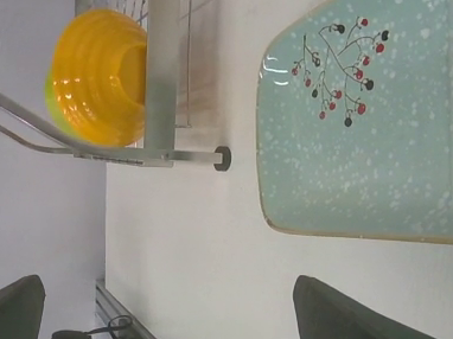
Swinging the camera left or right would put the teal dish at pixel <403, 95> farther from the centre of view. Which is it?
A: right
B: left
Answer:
B
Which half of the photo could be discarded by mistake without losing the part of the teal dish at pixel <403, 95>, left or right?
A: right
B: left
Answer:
B
